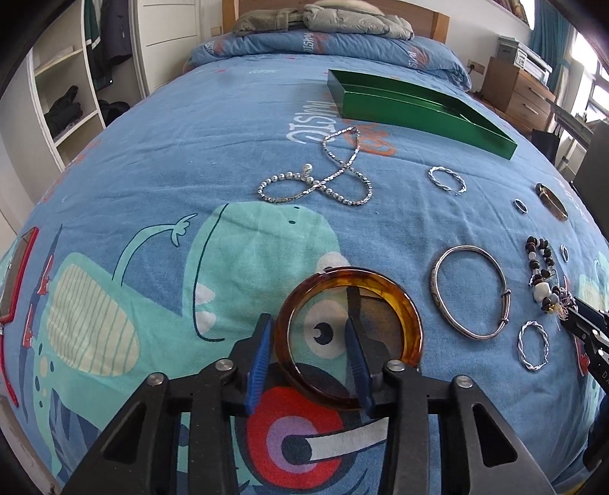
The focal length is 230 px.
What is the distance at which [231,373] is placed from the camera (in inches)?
2.76

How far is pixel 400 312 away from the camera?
0.391ft

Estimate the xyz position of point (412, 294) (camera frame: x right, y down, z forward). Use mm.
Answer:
(61, 21, 128)

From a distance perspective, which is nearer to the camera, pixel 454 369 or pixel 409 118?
pixel 454 369

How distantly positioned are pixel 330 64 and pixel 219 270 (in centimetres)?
81.7

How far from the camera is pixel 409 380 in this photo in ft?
0.22

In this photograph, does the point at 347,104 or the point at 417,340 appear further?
the point at 347,104

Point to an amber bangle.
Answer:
[365, 276]

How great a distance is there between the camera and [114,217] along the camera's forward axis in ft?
0.52

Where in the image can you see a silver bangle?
[435,286]

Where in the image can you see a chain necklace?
(327, 179)

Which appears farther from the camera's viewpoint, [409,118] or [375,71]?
[375,71]

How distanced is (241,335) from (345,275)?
0.06m

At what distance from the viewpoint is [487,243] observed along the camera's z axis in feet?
0.48

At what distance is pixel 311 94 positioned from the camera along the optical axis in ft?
1.01

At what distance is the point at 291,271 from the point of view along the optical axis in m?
0.13

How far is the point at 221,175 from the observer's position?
0.18 m

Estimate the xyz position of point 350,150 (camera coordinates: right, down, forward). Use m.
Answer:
(0.039, -0.102, 0.200)

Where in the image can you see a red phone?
(15, 278)

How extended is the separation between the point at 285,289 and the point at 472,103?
943mm

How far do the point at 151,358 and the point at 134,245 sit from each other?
8.7cm
